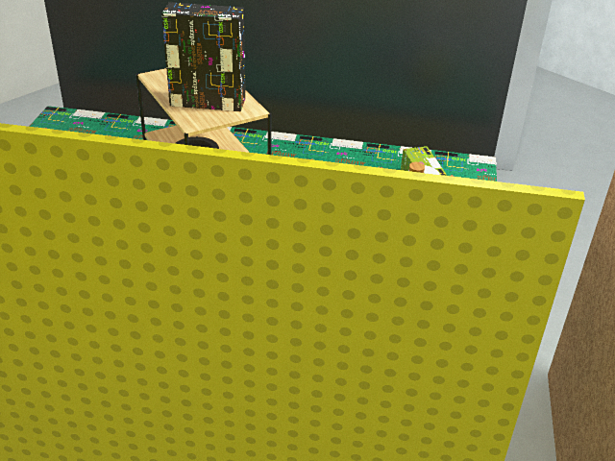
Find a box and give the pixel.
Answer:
[205, 56]

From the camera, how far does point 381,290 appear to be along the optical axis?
1240 millimetres

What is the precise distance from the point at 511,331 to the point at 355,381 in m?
0.30

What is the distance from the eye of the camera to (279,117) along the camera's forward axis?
2.28m

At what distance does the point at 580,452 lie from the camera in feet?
6.76

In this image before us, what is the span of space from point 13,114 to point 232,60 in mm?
2652

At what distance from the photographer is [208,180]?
1.17 metres

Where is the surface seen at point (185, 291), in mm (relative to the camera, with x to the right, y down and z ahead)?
(-208, 104, 1315)

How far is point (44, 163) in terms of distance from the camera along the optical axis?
3.933 ft

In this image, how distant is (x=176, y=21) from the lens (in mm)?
1514

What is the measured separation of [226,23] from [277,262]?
540 mm

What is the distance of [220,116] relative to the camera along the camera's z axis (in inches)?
63.14

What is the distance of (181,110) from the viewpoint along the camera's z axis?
161.8 cm

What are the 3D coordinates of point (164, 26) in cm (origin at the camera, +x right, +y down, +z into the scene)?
(-28.2, -40.4, 152.3)

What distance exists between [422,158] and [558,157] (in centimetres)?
197.2

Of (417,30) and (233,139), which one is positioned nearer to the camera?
(233,139)

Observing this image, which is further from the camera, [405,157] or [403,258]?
[405,157]

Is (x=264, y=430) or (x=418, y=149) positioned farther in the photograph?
(x=418, y=149)
